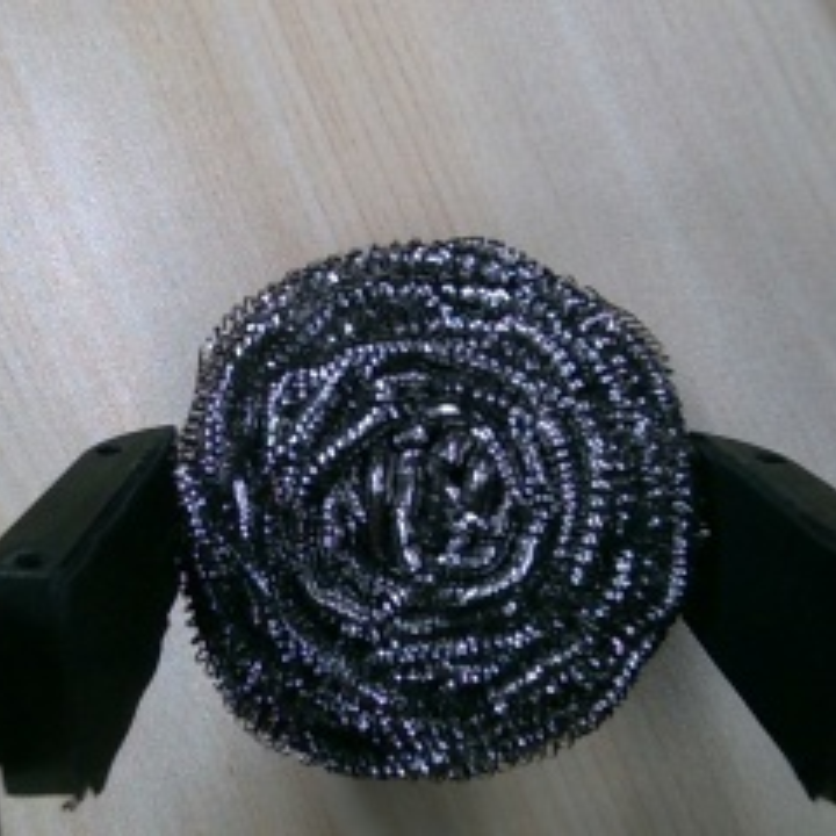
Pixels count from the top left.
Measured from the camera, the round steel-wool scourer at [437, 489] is 7.5 centimetres away.
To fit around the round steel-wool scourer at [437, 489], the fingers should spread 5.1 centimetres.
